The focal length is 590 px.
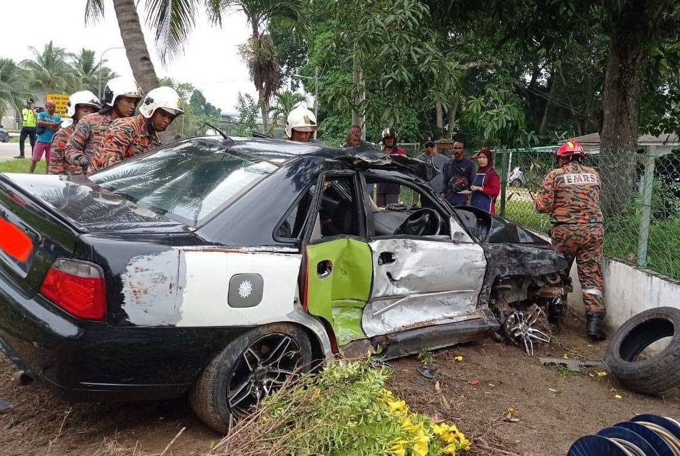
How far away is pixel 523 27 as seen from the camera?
8.01 meters

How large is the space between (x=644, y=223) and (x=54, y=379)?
16.8ft

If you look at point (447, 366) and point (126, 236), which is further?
point (447, 366)

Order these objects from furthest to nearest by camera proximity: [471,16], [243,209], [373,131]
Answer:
1. [373,131]
2. [471,16]
3. [243,209]

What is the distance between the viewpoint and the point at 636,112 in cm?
704

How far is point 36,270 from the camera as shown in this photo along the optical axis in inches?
104

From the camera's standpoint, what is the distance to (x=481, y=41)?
9141 mm

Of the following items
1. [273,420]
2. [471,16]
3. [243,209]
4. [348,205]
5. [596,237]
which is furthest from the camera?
[471,16]

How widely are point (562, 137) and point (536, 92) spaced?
22.6 m

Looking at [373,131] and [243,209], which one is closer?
[243,209]

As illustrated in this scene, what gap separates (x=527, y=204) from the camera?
8.07 meters

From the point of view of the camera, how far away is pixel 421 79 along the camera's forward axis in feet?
20.8

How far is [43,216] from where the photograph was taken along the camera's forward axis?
271cm

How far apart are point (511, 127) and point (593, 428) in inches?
158

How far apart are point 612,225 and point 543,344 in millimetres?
1787

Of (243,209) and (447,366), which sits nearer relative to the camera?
(243,209)

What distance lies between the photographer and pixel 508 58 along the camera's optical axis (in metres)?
14.8

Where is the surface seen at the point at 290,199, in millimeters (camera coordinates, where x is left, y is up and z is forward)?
(279, 157, 3305)

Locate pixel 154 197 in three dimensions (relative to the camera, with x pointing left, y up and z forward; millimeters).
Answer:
(1046, 175, 3344)

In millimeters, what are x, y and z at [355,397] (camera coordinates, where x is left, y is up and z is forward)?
(-64, -704, 2469)

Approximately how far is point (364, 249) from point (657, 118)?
695 cm

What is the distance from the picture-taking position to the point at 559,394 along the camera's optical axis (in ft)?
13.8

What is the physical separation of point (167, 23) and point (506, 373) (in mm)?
8286
